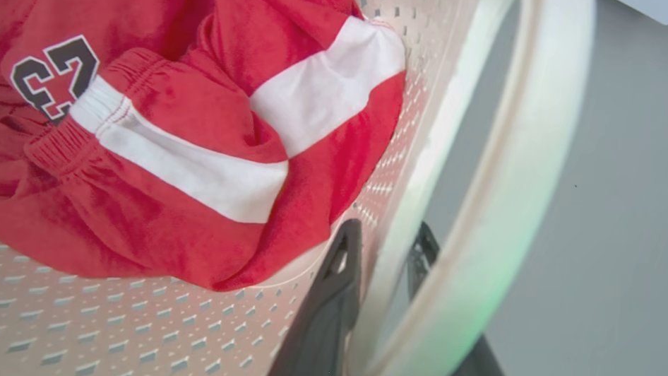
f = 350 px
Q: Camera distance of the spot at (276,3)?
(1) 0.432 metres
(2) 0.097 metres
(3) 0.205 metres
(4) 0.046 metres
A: (3)
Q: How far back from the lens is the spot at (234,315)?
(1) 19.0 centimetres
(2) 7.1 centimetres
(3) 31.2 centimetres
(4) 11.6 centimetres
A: (1)
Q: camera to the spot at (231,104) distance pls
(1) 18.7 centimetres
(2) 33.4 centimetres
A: (1)
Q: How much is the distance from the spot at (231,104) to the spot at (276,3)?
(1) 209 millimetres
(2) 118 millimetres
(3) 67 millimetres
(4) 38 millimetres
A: (3)
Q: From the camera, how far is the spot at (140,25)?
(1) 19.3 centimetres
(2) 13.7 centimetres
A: (1)
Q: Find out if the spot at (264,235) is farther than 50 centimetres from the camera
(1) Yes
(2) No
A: (2)
